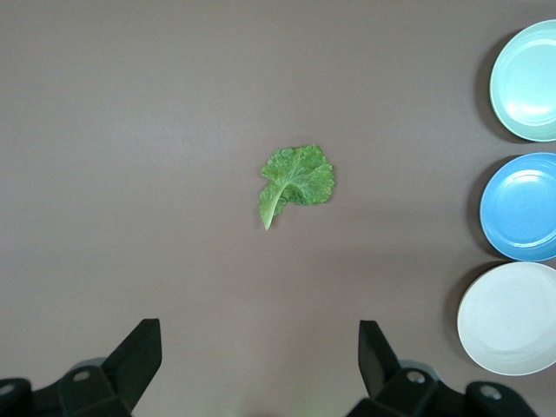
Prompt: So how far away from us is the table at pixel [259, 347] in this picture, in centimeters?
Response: Approx. 67.1 centimetres.

